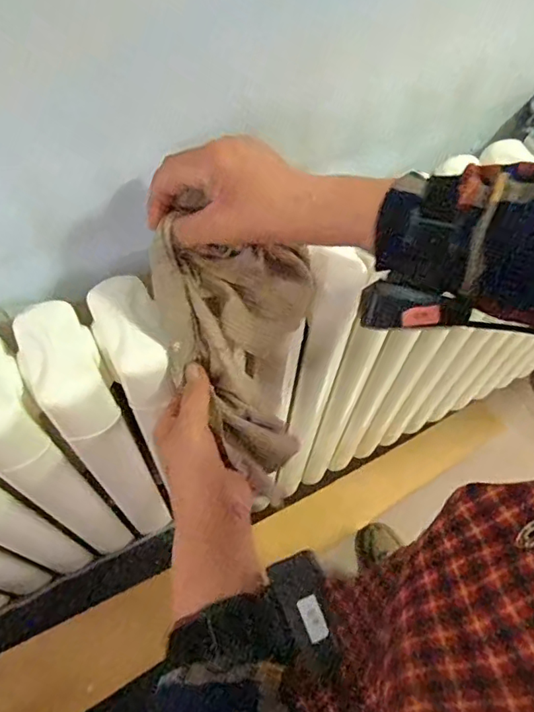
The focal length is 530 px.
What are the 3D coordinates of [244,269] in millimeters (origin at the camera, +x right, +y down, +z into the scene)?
(-18, -67, 416)

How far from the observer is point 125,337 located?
413 millimetres

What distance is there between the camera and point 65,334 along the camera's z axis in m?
0.416

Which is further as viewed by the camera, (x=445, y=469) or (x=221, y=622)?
(x=445, y=469)

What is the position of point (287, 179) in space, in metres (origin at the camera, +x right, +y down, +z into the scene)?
(0.013, -0.116, 0.348)

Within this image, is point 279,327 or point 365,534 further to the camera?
point 365,534

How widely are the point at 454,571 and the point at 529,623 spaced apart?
0.052m

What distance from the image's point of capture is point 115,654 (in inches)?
25.59

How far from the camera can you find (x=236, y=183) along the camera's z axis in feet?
1.130

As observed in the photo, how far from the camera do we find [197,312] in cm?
39.9

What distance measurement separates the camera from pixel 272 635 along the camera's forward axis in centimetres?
32.0

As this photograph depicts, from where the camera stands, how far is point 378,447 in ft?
3.482

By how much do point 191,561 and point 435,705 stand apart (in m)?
0.175

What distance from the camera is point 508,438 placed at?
4.422 ft

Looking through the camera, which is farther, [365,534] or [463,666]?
[365,534]

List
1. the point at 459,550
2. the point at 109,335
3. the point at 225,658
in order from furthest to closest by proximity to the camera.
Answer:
the point at 109,335, the point at 225,658, the point at 459,550

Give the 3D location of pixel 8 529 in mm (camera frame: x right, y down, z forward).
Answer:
(-266, 178, 546)

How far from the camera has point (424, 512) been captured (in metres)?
1.258

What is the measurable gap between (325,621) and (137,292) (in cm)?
27.7

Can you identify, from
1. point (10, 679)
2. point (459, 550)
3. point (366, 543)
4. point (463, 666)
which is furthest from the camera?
point (366, 543)

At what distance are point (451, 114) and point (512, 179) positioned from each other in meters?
0.288

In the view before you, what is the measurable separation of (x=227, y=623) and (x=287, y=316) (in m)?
0.228

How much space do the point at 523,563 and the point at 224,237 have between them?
0.850 ft
